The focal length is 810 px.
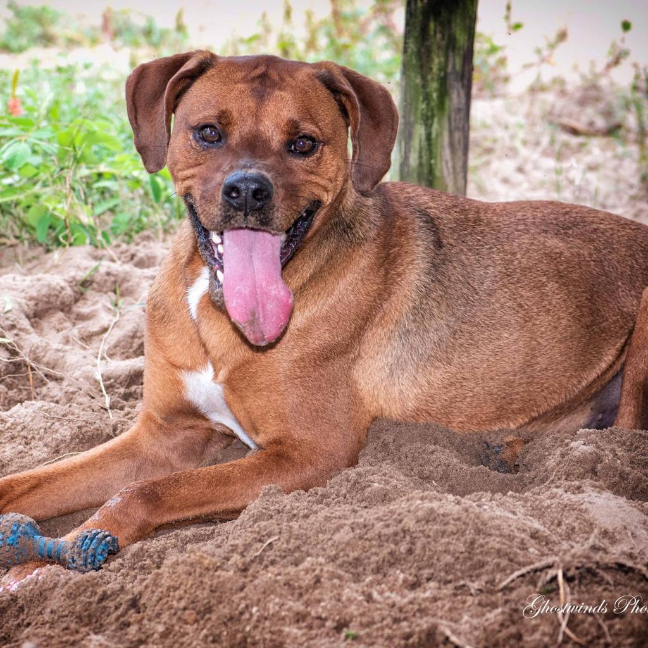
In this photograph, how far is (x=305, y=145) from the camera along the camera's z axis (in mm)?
3674

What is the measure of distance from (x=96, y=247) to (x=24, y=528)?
347cm

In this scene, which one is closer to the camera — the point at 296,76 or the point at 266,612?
the point at 266,612

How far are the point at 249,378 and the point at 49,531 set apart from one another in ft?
3.80

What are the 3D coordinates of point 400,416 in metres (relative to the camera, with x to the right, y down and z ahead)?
(0.38, 0.46, 4.00)

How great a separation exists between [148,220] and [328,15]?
5.78 metres

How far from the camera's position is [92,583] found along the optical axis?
274 centimetres

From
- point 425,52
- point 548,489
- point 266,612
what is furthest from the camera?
point 425,52

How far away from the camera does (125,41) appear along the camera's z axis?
11.9 m

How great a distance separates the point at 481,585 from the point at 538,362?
1.89 metres

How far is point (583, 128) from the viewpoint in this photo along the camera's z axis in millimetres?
9477

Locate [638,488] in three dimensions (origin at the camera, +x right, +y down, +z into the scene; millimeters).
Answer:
(1287, 675, 3305)

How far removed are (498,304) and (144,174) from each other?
153 inches

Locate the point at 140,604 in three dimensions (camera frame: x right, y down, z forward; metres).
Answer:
(-0.59, 0.91, 2.61)

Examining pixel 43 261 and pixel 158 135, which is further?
pixel 43 261

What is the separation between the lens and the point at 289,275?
12.5 ft

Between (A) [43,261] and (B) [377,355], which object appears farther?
(A) [43,261]

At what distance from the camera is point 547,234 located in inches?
173

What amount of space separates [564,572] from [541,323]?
1881 millimetres

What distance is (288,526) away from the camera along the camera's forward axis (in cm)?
293

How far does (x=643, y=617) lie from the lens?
2340 mm

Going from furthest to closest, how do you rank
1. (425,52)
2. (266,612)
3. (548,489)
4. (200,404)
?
1. (425,52)
2. (200,404)
3. (548,489)
4. (266,612)

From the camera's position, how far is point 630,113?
9.49 m
